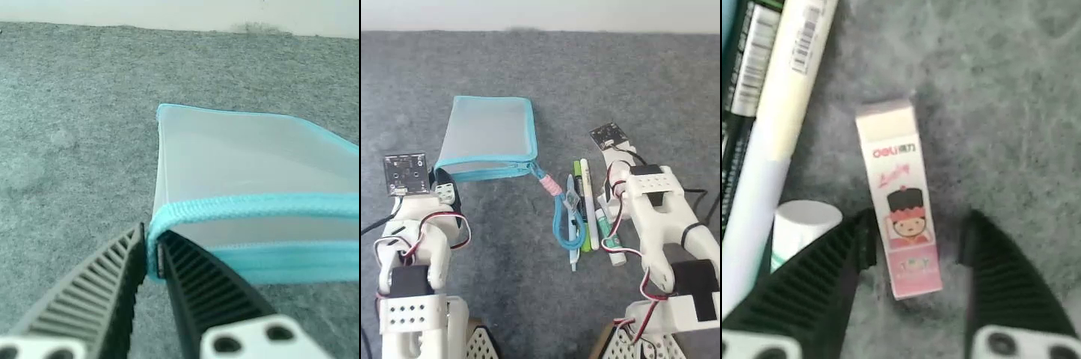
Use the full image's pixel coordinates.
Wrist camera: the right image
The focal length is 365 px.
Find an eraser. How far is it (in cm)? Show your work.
Position in the image: (897, 188)
Edge pixels: (882, 102), (921, 293)
Size in pixels = √((921 − 882)² + (293 − 102)²) = 195 px
Real size ≈ 6.2 cm
Depth = focal length × real size / size in pixels = 365 × 6.2 / 195 = 11.6 cm
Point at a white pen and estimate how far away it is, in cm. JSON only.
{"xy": [788, 91], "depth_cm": 9.7}
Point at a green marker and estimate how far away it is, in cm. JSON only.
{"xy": [734, 116], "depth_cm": 10.0}
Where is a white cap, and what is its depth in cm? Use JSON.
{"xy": [800, 221], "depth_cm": 10.7}
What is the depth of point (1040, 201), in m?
0.120
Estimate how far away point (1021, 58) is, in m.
0.107
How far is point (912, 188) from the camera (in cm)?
10.6
